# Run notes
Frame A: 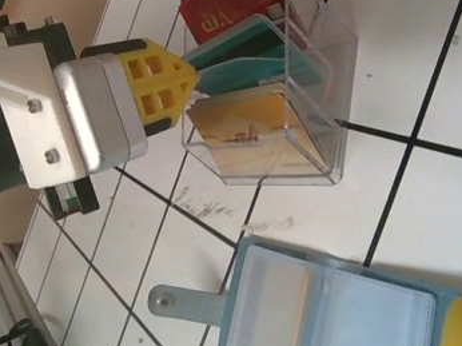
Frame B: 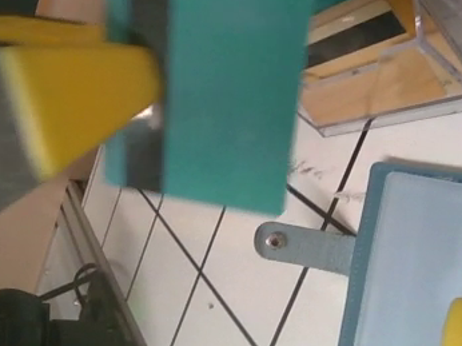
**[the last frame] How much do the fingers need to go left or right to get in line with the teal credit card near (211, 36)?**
0.3 inches to the right.

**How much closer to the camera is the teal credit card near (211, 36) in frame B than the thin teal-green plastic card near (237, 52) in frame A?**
7.5 inches.

